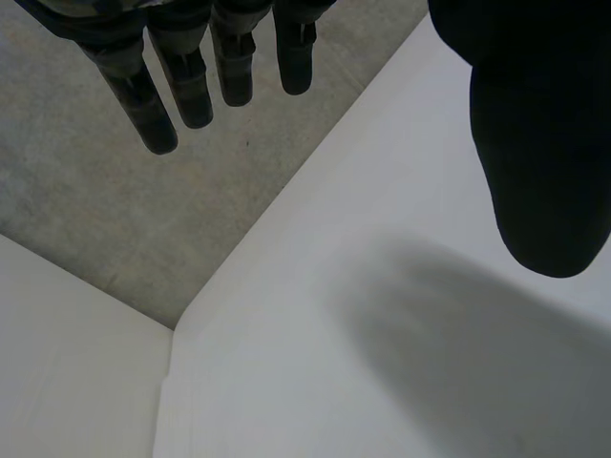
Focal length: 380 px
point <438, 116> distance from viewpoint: 390 millimeters
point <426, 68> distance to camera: 498 millimeters
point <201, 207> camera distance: 661 millimeters
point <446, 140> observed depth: 350 millimeters
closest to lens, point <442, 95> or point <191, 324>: point <442, 95>
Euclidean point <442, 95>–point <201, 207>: 431 millimeters
